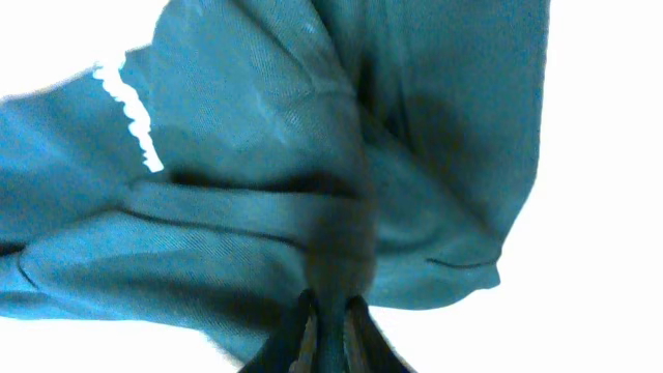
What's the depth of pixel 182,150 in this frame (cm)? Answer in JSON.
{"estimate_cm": 17.3}
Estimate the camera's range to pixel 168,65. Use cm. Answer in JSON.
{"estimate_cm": 15.7}
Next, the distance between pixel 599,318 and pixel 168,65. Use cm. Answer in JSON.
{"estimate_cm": 27.6}
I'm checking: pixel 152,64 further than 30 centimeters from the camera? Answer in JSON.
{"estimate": false}
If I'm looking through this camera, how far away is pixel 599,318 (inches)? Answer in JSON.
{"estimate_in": 7.8}
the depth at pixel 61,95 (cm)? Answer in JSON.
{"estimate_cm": 18.1}
